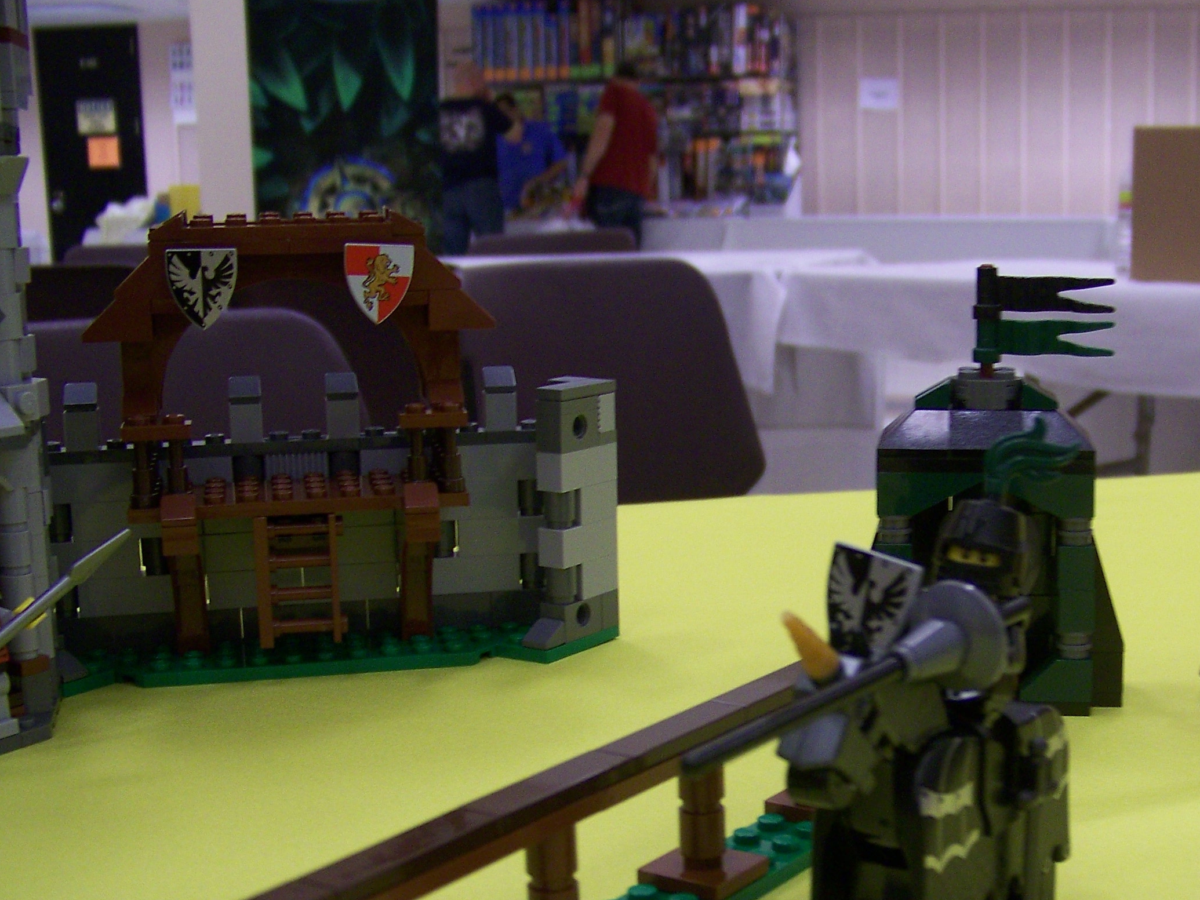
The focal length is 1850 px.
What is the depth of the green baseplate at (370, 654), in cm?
46.4
